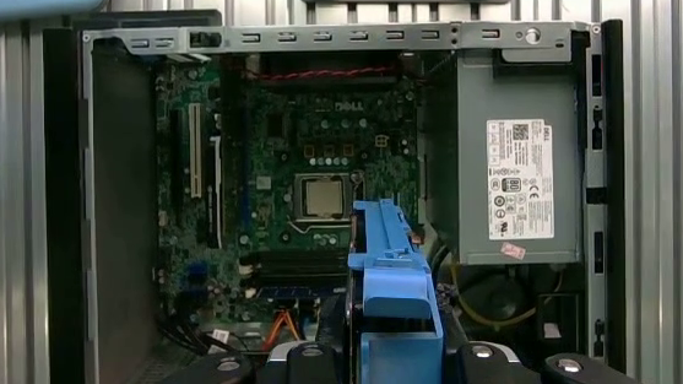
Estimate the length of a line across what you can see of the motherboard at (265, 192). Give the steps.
Physical size ≈ 24.2 cm
Edges: (158, 192), (418, 192)
Size in the image = 418 - 158 = 260 px
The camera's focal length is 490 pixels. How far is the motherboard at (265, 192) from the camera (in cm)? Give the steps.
Depth = focal length × physical size / size in the image = 490 × 24.2 / 260 = 45.6 cm
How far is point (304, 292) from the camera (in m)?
0.433
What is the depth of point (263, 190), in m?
0.450
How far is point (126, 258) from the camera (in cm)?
36.6
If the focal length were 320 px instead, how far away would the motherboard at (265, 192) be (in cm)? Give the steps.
Depth = focal length × physical size / size in the image = 320 × 24.2 / 260 = 29.8 cm
